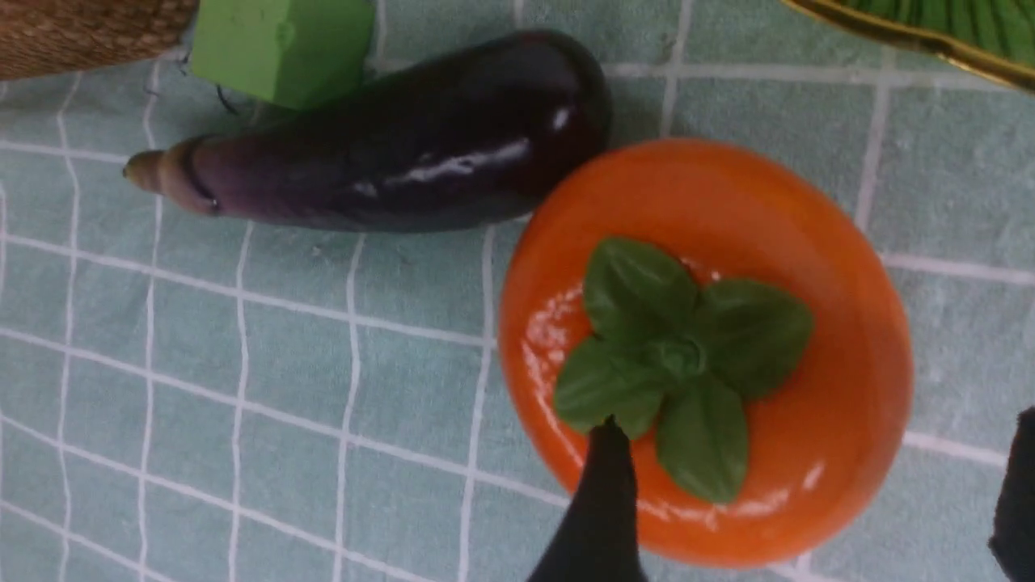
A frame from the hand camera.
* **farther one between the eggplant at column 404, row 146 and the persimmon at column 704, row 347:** the eggplant
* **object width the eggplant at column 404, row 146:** 0.039 m
